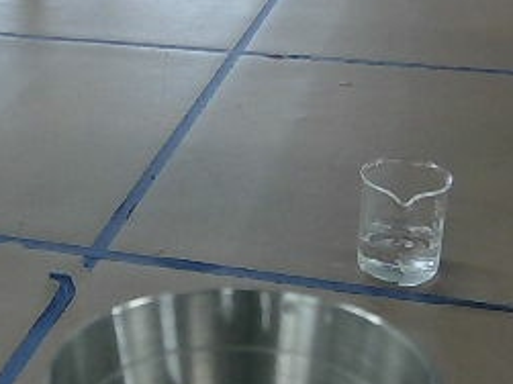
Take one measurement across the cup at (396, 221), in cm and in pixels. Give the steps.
Real size: about 4.4 cm
Edge pixels: (360, 218), (441, 225)
Apparent size = sqrt((441 - 360)^2 + (225 - 218)^2) = 81 px
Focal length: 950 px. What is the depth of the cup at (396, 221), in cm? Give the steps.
Depth = focal length * real size / apparent size = 950 * 4.4 / 81 = 51.6 cm
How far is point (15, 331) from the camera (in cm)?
49.8
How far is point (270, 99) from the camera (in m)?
0.80
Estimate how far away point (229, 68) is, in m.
0.87
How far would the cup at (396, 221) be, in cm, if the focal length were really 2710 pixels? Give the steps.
Depth = focal length * real size / apparent size = 2710 * 4.4 / 81 = 147.2 cm
